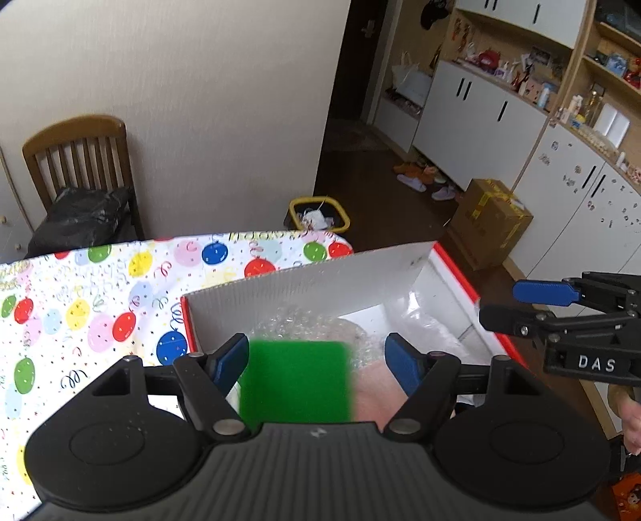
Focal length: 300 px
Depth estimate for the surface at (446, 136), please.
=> about 1.922m
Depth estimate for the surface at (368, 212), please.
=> about 1.824m
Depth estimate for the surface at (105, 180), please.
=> about 0.833m
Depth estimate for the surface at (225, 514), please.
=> about 0.034m
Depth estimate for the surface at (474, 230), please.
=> about 1.572m
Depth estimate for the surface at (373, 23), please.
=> about 2.034m
